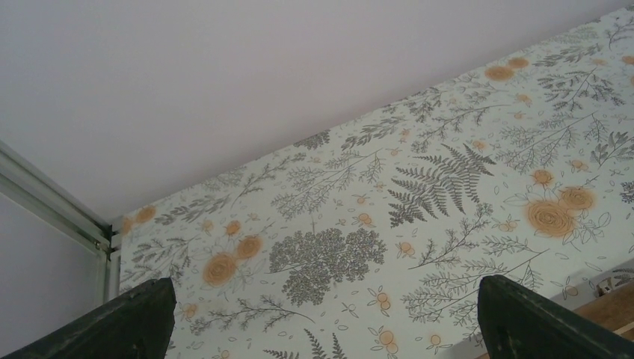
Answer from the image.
the spot at (345,88) depth value: 476 mm
depth to the spot at (549,287): 294 mm
range to the spot at (98,199): 452 mm
depth of the spot at (44,243): 382 mm
camera-to-spot at (614,146) distance: 376 mm
